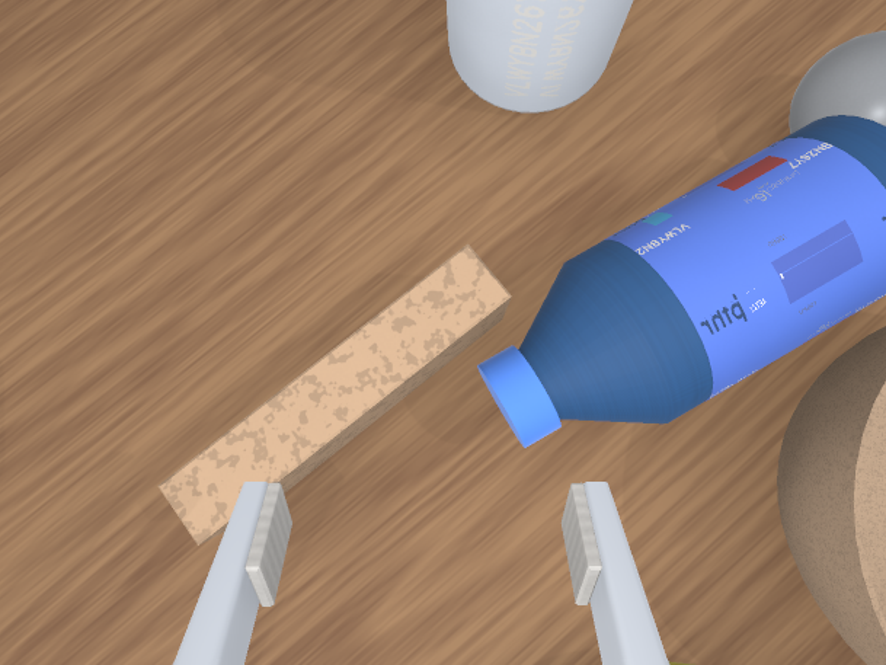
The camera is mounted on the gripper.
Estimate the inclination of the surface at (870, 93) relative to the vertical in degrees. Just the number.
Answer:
53
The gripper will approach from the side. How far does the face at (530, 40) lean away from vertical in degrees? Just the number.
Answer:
0
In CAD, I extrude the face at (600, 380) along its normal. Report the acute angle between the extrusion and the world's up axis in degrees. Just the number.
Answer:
37
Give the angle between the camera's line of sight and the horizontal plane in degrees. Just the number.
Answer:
82
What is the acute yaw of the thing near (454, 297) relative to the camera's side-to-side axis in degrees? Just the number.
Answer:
38
